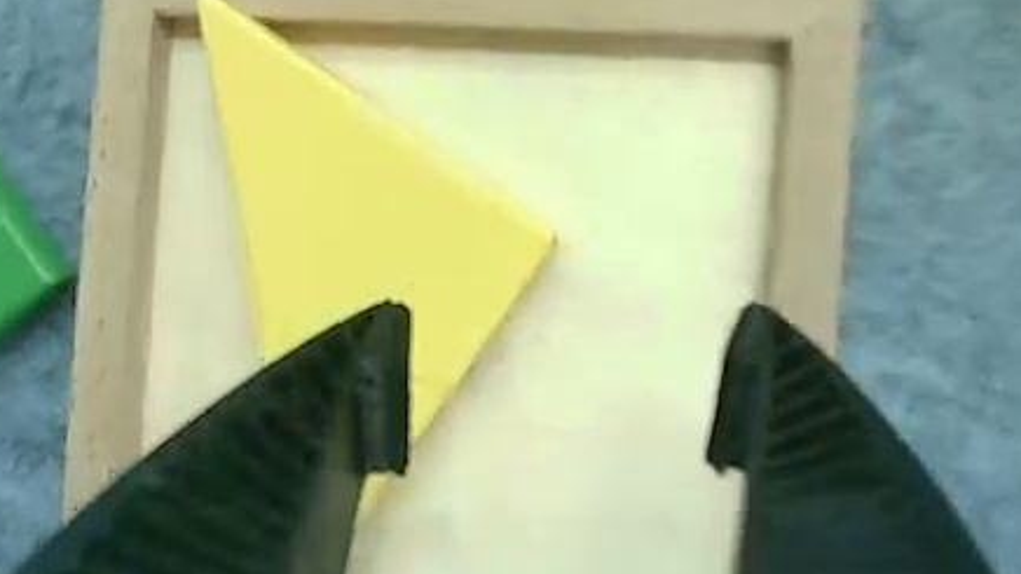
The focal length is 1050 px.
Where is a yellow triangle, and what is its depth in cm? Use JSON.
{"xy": [347, 209], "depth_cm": 16.4}
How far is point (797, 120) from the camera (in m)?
0.157
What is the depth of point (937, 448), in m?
0.160
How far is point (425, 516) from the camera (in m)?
0.169
